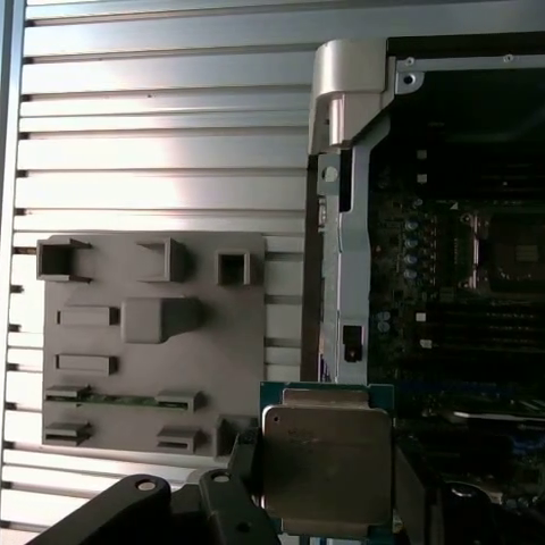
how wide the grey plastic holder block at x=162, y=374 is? 0.213 m wide.
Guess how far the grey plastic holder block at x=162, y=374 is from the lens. Looks like 0.421 m.
